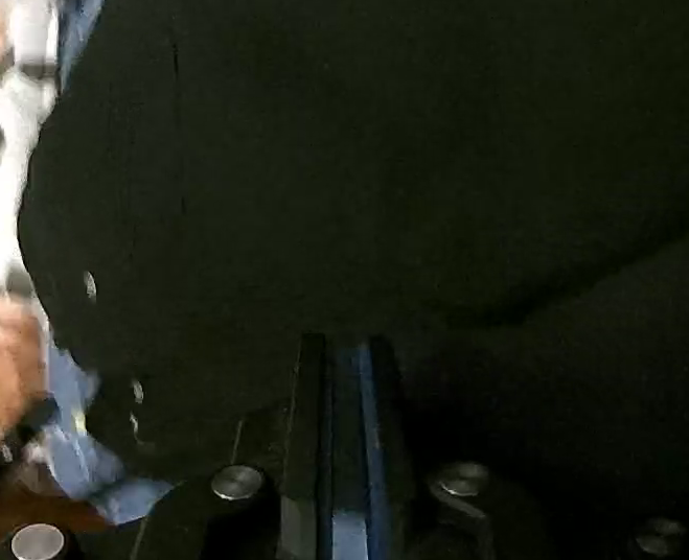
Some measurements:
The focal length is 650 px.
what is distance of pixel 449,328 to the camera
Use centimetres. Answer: About 14.5 centimetres.
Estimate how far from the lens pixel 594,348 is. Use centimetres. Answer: About 11.3 centimetres.
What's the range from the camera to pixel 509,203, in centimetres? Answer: About 12.6 centimetres.
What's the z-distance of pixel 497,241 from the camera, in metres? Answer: About 0.130 metres.
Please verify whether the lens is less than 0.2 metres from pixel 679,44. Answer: Yes.
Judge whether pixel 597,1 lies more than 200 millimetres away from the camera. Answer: No.
